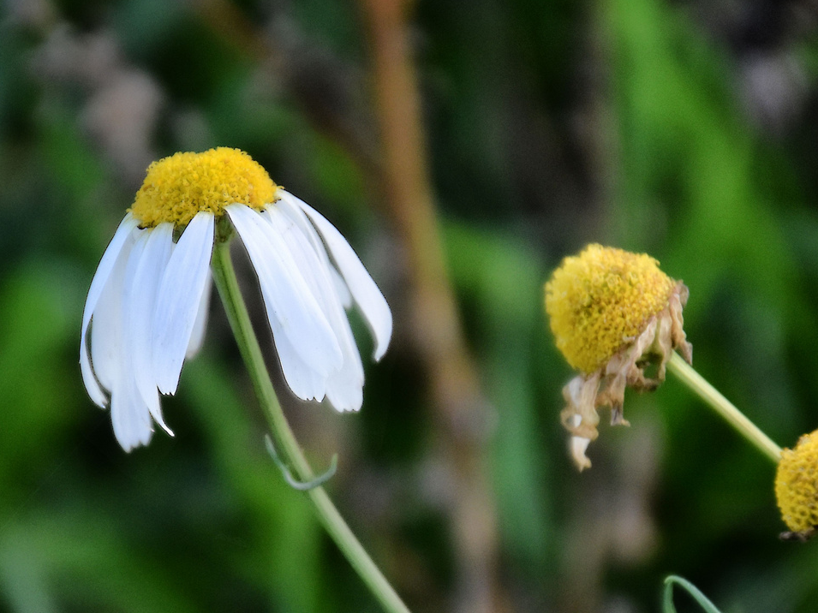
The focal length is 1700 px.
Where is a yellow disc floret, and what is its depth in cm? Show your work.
Pixel: (200, 186)
Endpoints: (134, 198), (269, 175)
Apparent span = sqrt((269 - 134)^2 + (198 - 175)^2) = 137 px
Physical span ≈ 1.3 cm
Distance = focal length * physical span / apparent span = 1700 * 1.3 / 137 = 16.1 cm
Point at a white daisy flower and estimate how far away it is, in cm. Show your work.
Pixel: (176, 288)
Endpoints: (85, 310), (367, 272)
Apparent span = sqrt((367 - 85)^2 + (310 - 272)^2) = 285 px
Physical span ≈ 2.7 cm
Distance = focal length * physical span / apparent span = 1700 * 2.7 / 285 = 16.1 cm
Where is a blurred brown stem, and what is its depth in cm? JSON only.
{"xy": [436, 322], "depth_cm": 23.8}
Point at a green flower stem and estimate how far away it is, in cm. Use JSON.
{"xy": [343, 531], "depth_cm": 14.6}
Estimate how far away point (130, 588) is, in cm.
24.4
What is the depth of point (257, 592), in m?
0.249
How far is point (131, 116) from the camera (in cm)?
22.5
